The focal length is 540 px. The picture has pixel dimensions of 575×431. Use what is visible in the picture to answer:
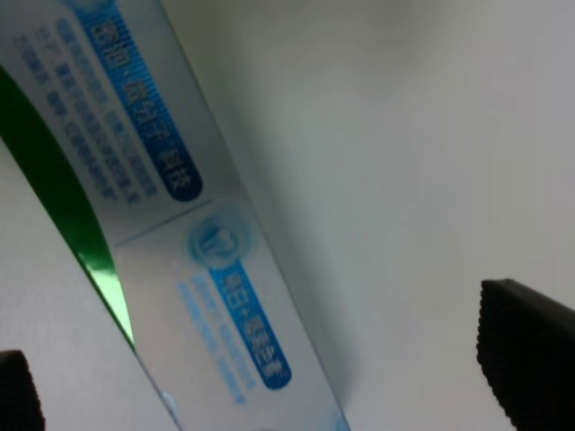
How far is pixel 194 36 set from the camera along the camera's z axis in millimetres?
178
